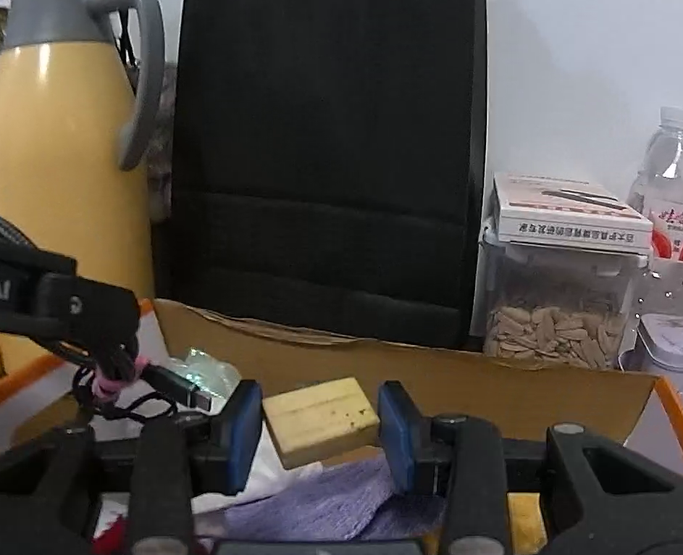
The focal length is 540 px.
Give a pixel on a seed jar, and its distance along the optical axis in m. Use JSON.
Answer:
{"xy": [555, 323], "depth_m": 0.344}

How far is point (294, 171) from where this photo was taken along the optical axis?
406 mm

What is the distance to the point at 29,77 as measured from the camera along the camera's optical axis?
11.95 inches

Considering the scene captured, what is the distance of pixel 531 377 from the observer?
282mm

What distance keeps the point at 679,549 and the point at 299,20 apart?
40.2 cm

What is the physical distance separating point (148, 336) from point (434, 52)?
0.880ft

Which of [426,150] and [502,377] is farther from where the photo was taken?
[426,150]

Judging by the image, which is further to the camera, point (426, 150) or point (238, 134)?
point (238, 134)

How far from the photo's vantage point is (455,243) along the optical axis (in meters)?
0.367

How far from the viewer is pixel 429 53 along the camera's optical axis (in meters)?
0.338

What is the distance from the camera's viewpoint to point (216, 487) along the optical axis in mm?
92

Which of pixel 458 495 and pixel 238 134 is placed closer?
pixel 458 495

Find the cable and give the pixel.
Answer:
[174,387]

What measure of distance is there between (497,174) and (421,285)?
130 mm

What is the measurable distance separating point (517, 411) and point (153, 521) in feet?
0.867

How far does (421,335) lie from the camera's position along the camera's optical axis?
1.289 feet

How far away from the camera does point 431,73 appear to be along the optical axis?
0.341m

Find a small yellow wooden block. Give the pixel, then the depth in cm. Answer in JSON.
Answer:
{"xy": [321, 419], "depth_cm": 13.8}

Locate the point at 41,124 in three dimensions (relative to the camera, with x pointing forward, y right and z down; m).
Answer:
(0.306, -0.198, -0.101)

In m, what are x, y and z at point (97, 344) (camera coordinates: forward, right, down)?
(0.126, -0.062, 0.017)

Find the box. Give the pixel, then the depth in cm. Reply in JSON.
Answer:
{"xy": [465, 366], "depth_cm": 29.2}
